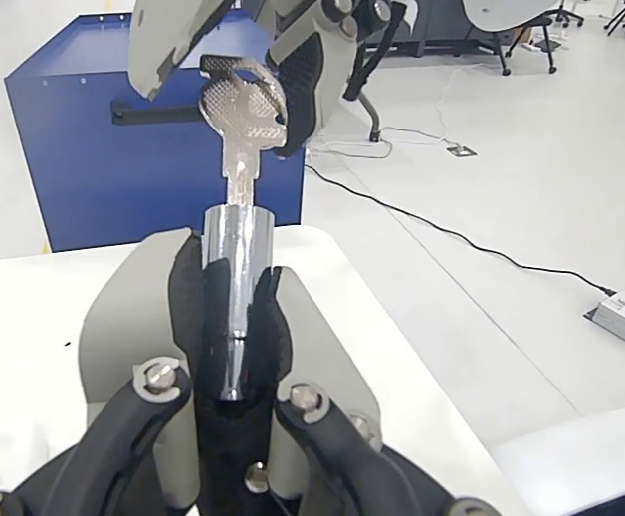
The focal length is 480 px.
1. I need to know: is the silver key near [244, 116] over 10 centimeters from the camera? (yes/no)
Yes
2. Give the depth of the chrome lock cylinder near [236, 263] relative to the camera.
Approximately 12.5 centimeters
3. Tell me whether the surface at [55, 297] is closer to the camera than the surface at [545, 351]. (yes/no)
Yes
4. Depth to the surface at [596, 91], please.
Approximately 379.9 centimeters
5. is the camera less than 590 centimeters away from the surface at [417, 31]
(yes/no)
Yes
